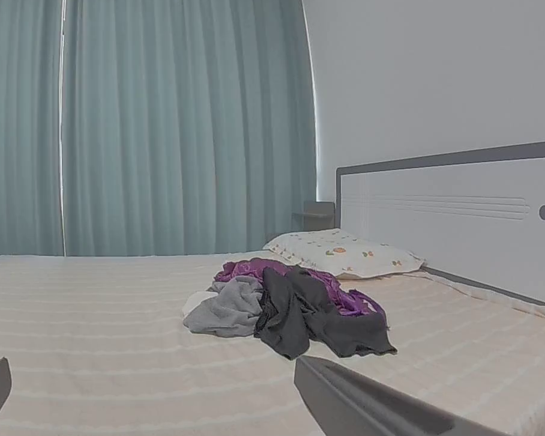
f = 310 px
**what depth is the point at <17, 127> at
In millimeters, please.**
Looks like 1449 millimeters.

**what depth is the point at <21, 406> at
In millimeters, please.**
Looks like 320 millimeters.

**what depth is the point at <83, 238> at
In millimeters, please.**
Looks like 1667 millimeters.

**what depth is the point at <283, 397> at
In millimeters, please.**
Looks like 487 millimeters.

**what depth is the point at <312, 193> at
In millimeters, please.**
Looks like 2232 millimeters.

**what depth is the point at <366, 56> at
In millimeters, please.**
Looks like 1576 millimeters.

